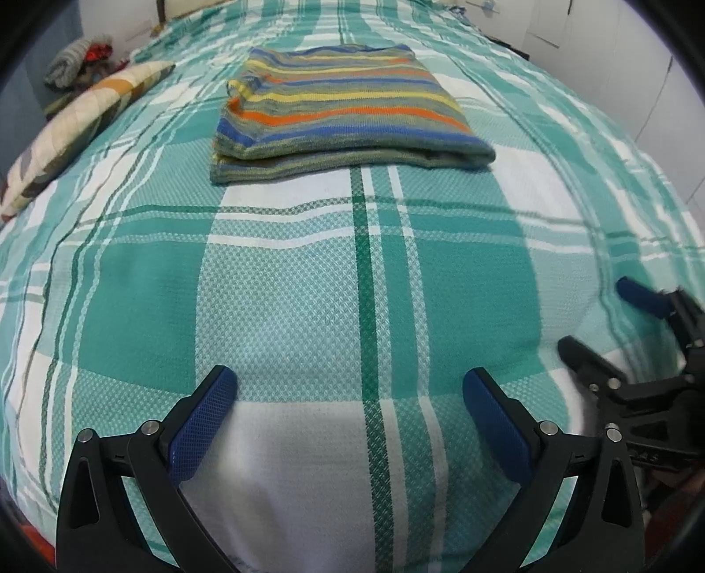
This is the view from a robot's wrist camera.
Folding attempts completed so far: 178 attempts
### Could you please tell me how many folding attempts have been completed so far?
178 attempts

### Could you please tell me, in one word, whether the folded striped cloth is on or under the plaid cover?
On

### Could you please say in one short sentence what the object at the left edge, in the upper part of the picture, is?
It is a patterned pillow.

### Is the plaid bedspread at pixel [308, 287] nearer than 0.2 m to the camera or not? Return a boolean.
true

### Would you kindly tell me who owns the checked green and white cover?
The photo can't show that.

